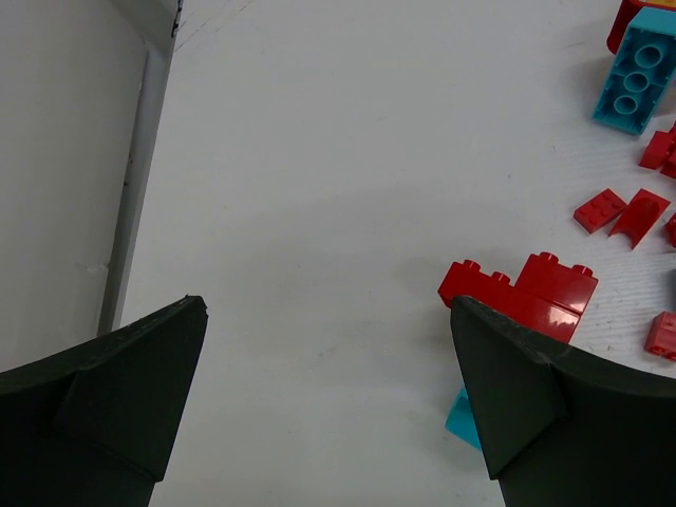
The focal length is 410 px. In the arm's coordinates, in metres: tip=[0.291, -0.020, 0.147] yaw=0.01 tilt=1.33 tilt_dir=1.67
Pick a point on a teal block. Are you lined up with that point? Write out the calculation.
Teal block: at (641, 73)
Where the gripper would land, going straight down: (408, 364)
Offset right in the image ≈ 0.156 m
Offset up in the image ≈ 0.143 m
Image right, in the arm's axes = (cos(yaw), sin(yaw)) = (cos(0.01), sin(0.01)) = (1.000, 0.010)
Image up, in the arm's axes = (-sin(yaw), cos(yaw)) = (-0.010, 1.000)
Move = offset right × image right + offset up × image up = 0.156 × (1.000, 0.010) + 0.143 × (-0.010, 1.000) = (0.155, 0.145) m
Target = tip + move = (0.291, -0.020) + (0.155, 0.145) = (0.446, 0.125) m
Distance to move = √(0.155² + 0.145²) = 0.212 m
Lined up (within 0.02 m)? 0.212 ≥ 0.02, so no
